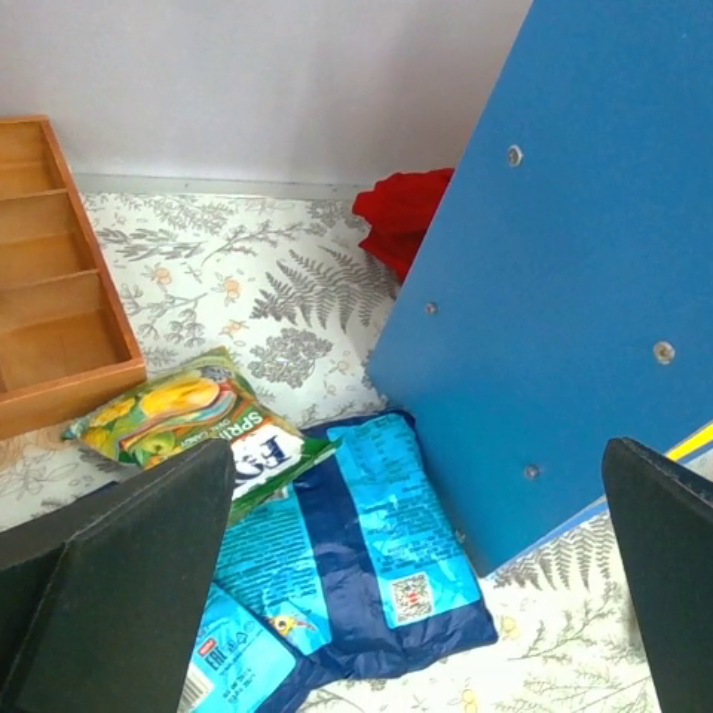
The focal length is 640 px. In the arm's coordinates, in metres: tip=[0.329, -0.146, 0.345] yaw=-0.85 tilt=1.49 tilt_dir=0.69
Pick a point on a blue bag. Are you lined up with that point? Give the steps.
Blue bag: pixel (342, 563)
Going straight down, the gripper lands at: (270, 663)
Offset right in the image ≈ 0.037 m
Offset up in the image ≈ 0.062 m
Image right, in the arm's axes = (cos(yaw), sin(yaw)) = (cos(-0.85), sin(-0.85)) = (0.660, -0.751)
Image up, in the arm's axes = (-sin(yaw), cos(yaw)) = (0.751, 0.660)
Move = offset right × image right + offset up × image up = 0.037 × (0.660, -0.751) + 0.062 × (0.751, 0.660) = (0.071, 0.013) m
Goal = tip + move = (0.329, -0.146) + (0.071, 0.013) = (0.400, -0.133) m
Length of the move = √(0.071² + 0.013²) = 0.072 m
Lined up (within 0.02 m)? 0.072 ≥ 0.02, so no
